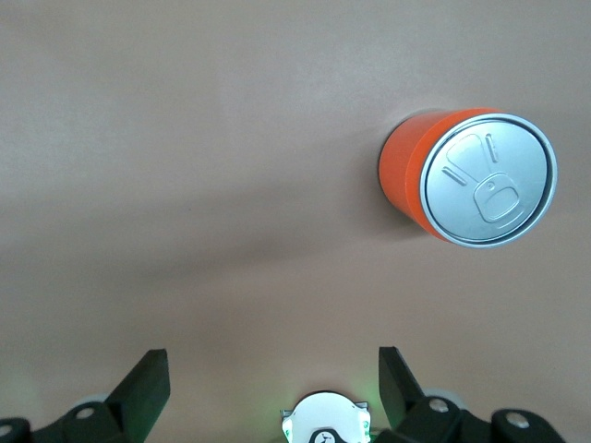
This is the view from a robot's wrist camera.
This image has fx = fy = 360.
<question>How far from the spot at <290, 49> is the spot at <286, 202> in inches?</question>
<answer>10.0</answer>
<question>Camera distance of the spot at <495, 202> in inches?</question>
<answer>17.0</answer>
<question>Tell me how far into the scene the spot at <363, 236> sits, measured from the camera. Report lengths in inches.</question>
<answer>25.8</answer>
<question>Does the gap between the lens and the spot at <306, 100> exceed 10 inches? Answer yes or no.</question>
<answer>yes</answer>
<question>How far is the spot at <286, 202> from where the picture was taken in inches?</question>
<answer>25.3</answer>
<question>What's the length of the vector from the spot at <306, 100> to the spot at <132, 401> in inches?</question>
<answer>21.6</answer>
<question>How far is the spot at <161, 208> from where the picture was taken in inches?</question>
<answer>25.5</answer>
